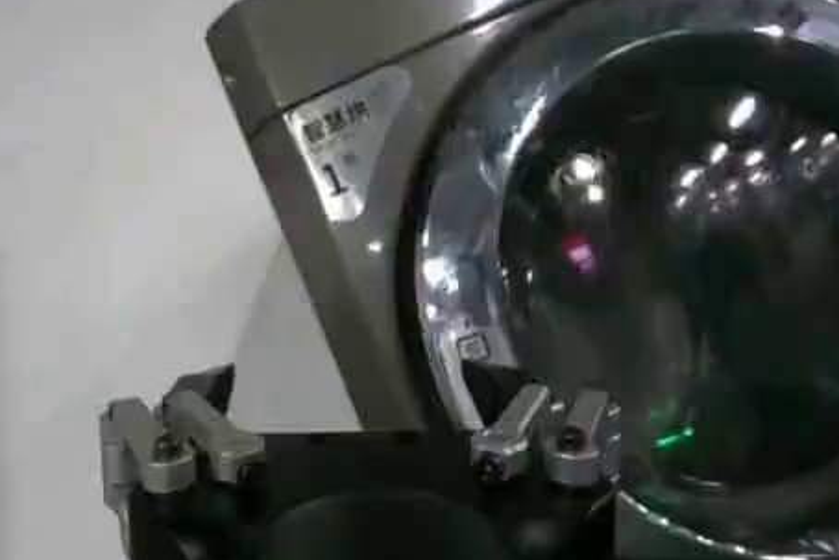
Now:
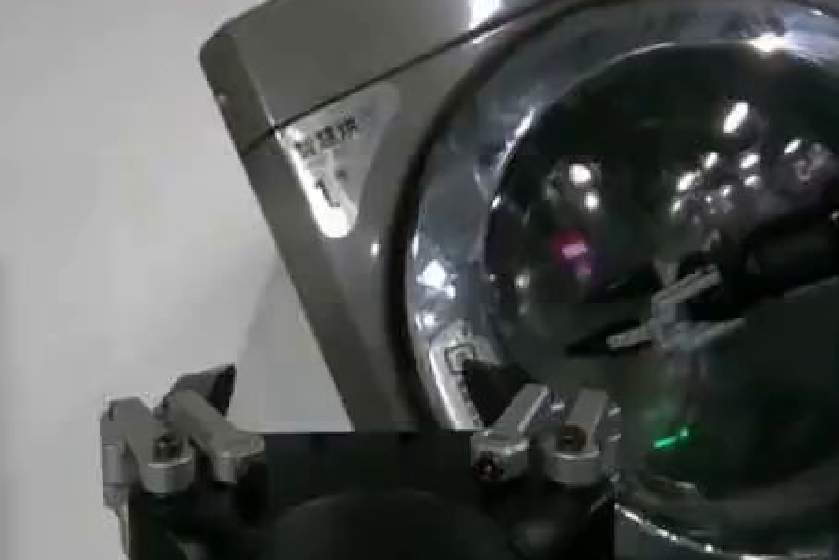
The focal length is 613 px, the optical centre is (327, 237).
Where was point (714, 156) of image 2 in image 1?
[722, 150]
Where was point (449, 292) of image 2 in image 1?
[457, 280]
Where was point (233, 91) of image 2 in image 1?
[241, 73]
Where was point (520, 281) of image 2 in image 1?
[530, 273]
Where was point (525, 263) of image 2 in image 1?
[536, 254]
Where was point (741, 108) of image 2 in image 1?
[752, 99]
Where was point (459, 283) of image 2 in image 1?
[465, 274]
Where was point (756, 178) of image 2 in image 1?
[762, 175]
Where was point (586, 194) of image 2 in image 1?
[590, 189]
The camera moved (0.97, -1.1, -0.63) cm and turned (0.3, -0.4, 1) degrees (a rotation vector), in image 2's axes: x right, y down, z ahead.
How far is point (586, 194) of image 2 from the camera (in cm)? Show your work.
Same point in image 1: (590, 189)
Lens distortion: small
With the camera's turn undone = (590, 189) rotated by (-0.3, 0.4, -1) degrees = (594, 187)
Parallax in x = 594 - 586 = 8 px, too small to triangulate
Estimated depth ~ 58.1 cm
